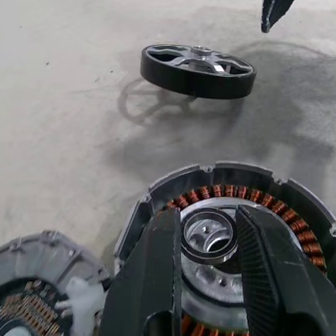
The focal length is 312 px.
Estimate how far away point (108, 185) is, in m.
0.18
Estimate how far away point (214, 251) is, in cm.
12.8
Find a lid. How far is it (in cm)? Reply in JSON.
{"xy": [6, 332], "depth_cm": 12.2}
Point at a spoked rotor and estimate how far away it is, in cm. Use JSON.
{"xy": [198, 70], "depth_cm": 19.9}
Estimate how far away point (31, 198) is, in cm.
17.7
